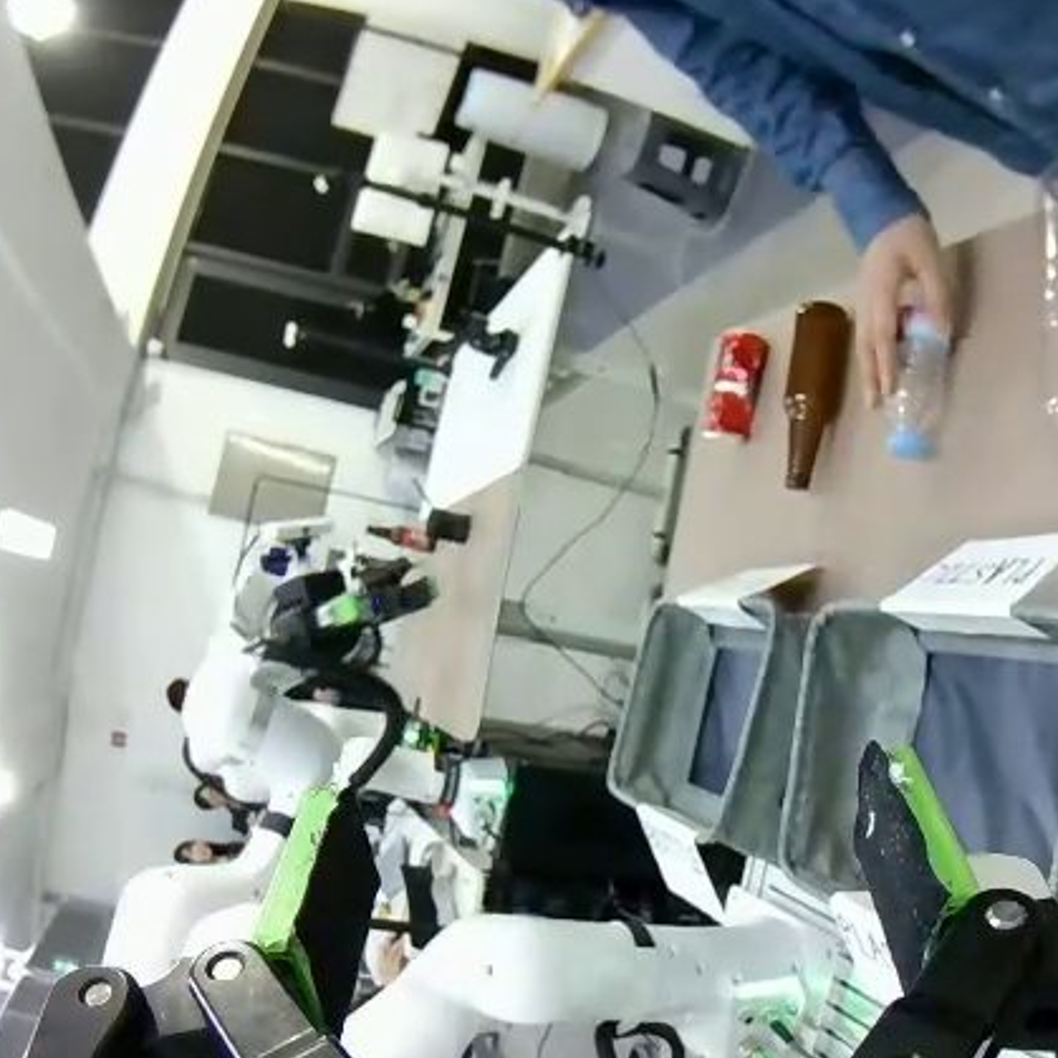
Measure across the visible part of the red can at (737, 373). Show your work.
Physical size ≈ 12.4 cm
Opposite edges: (725, 434), (746, 333)
Size in pixels = √((746 - 725)² + (434 - 333)²) = 103 px
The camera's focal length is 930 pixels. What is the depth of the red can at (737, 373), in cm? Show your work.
Distance = focal length · physical size / size in pixels = 930 · 12.4 / 103 = 112.0 cm
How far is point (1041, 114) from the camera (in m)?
0.61
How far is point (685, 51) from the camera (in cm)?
71.7
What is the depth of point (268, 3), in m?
4.83
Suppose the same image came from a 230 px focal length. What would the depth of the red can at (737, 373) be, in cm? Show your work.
Distance = focal length · physical size / size in pixels = 230 · 12.4 / 103 = 27.7 cm
